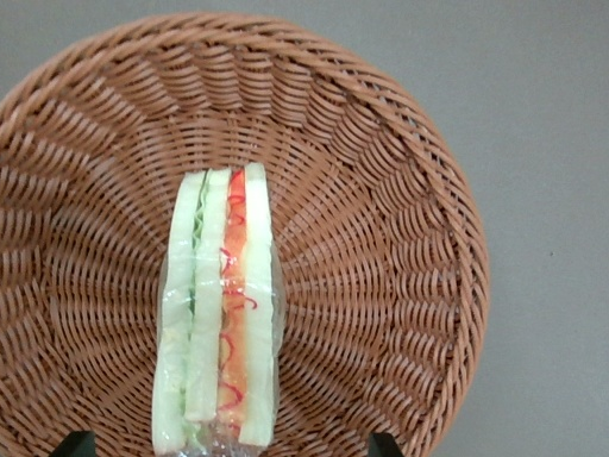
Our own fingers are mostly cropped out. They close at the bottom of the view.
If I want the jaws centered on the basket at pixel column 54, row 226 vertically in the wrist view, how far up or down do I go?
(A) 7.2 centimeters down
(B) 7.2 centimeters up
B

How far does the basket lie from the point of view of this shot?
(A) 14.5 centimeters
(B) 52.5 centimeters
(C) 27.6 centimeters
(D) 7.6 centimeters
C

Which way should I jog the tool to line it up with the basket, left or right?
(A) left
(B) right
A

